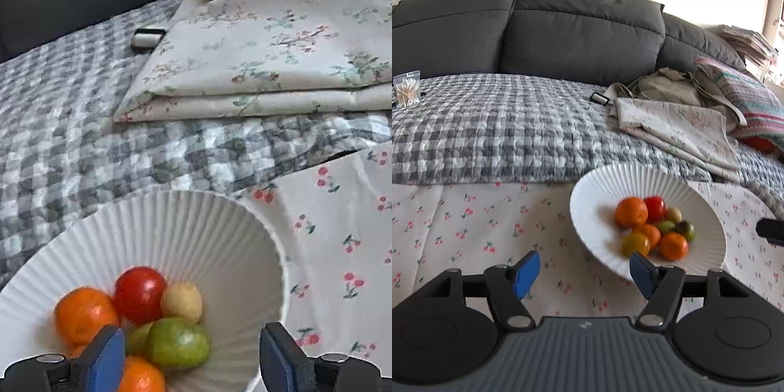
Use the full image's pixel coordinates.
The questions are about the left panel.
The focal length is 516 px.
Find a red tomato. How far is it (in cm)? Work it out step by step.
Position in the image: (139, 293)
Endpoints: (113, 292), (162, 299)
Span in the image = √((162 − 113)² + (299 − 292)²) = 49 px
Physical span ≈ 3.1 cm
Distance = focal length × physical span / span in the image = 516 × 3.1 / 49 = 32.6 cm
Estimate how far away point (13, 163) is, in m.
0.462
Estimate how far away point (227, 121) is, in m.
0.396
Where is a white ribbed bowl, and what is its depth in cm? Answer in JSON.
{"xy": [66, 260], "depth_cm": 36.9}
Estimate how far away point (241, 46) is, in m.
0.440
